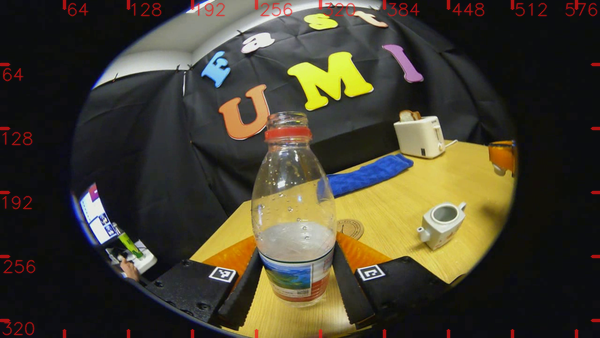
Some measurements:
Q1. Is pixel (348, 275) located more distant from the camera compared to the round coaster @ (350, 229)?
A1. no

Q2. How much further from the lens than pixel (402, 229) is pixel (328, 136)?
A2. 0.392 m more distance.

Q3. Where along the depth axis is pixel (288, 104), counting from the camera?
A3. 0.595 m.

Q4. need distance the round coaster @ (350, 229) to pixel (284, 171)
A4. Straight line: 0.228 m.

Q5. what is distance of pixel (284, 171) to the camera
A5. Close to 0.086 m.

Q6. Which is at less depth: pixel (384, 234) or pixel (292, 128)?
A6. Pixel (292, 128), it seems.

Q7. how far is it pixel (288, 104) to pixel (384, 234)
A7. I get 0.630 m.

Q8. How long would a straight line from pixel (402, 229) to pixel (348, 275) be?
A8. Just about 0.199 m.

